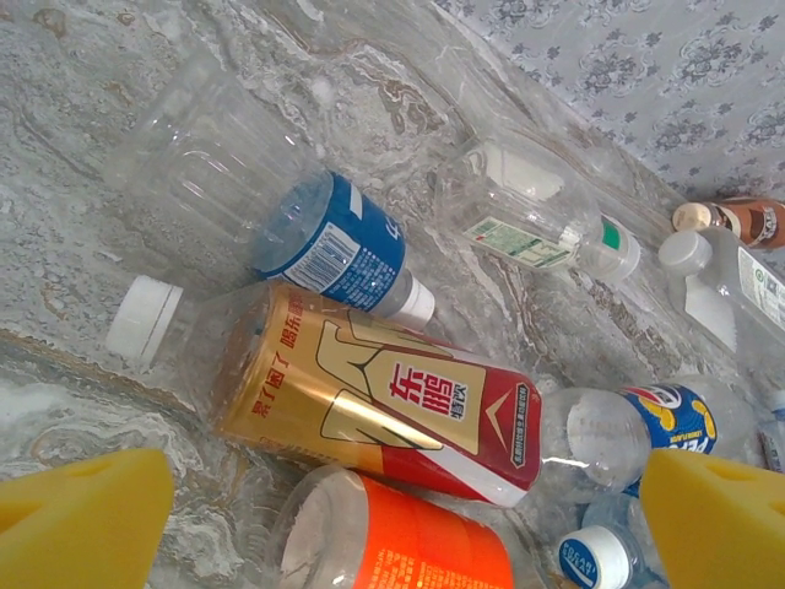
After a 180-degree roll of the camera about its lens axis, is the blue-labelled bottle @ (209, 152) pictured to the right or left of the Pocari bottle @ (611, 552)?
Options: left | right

right

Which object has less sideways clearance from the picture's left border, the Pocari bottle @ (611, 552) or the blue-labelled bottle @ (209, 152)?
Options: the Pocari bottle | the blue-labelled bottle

the blue-labelled bottle

